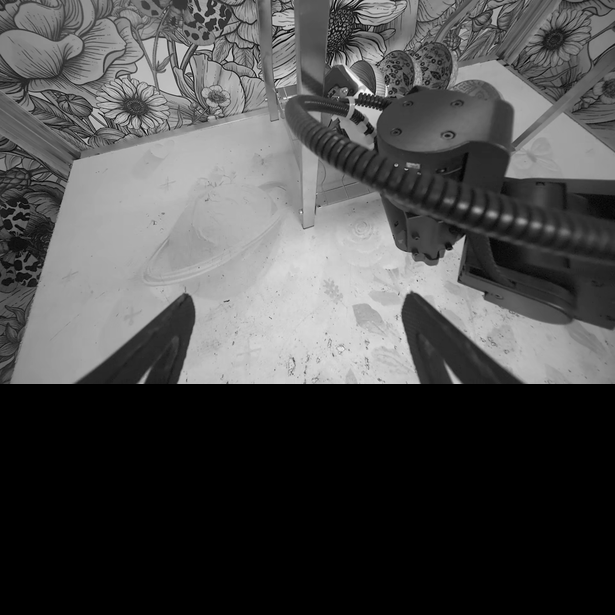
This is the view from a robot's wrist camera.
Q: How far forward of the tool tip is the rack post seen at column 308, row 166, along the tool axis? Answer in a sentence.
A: Projected onto the approach axis, the distance from the fingertips to the rack post seen at column 308, row 166 comes to 162 mm.
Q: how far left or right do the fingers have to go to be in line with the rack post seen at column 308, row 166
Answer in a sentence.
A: Measured left/right from the fingertips, the rack post seen at column 308, row 166 sits 12 mm right.
